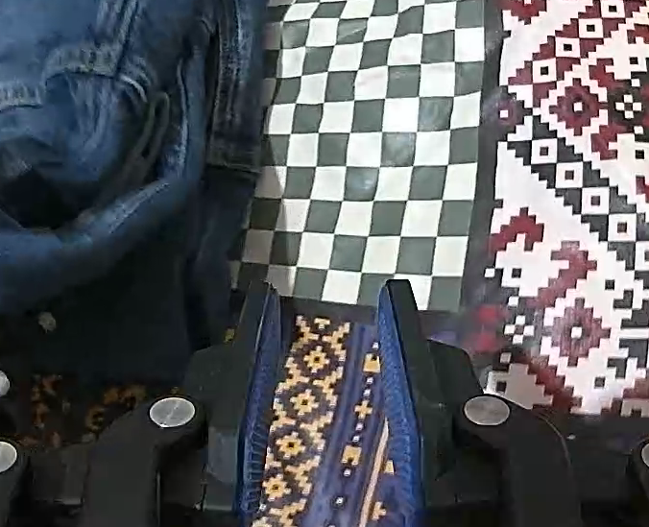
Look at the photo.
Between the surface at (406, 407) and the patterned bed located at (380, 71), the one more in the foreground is the surface at (406, 407).
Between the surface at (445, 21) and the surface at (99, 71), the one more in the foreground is the surface at (99, 71).
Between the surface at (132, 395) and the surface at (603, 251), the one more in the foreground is the surface at (603, 251).
